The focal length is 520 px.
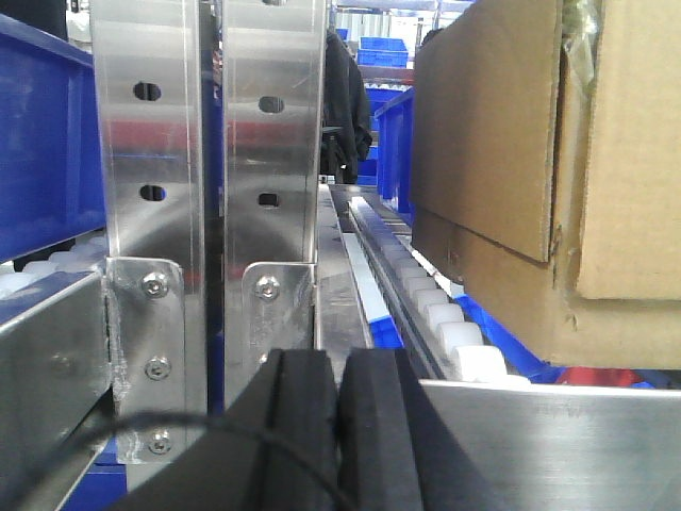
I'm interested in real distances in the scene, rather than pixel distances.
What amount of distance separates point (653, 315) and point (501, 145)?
0.120m

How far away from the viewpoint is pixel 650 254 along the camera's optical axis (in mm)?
229

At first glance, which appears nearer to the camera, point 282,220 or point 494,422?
point 494,422

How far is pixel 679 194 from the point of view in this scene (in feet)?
0.711

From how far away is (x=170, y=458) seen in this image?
1.041ft

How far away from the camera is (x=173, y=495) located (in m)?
0.066

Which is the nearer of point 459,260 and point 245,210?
point 245,210

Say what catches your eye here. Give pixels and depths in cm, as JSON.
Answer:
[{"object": "blue bin", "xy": [44, 137], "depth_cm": 46.1}, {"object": "carton", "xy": [512, 137], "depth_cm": 29.4}]

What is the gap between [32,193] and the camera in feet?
1.476

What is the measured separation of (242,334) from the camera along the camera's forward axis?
0.293 m

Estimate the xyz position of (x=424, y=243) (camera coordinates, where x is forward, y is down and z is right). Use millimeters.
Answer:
(527, 10, 96)

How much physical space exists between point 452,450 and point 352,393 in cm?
2.1

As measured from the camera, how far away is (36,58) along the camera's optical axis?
413 millimetres

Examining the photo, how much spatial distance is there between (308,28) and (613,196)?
15.6 centimetres

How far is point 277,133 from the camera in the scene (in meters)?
0.268

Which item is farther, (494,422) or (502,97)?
(502,97)

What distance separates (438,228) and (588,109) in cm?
25.3

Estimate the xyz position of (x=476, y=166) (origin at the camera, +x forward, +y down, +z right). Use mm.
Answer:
(357, -45, 100)
